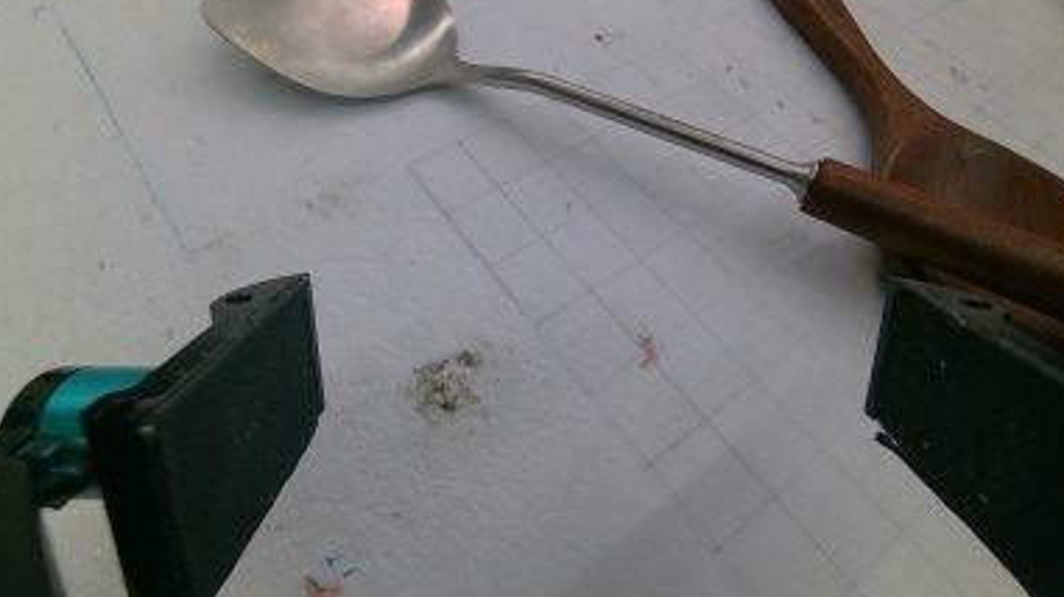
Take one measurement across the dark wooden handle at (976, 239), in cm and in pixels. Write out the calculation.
Physical span ≈ 1.5 cm
Opposite edges: (962, 274), (984, 220)
Apparent span = √((984 - 962)² + (274 - 220)²) = 58 px
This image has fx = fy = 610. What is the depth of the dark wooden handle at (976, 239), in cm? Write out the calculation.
Distance = focal length · physical span / apparent span = 610 · 1.5 / 58 = 15.8 cm
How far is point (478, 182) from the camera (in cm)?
19.8
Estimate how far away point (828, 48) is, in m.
0.237
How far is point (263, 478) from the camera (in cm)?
7.5
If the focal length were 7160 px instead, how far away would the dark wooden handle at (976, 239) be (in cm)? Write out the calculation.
Distance = focal length · physical span / apparent span = 7160 · 1.5 / 58 = 185.2 cm
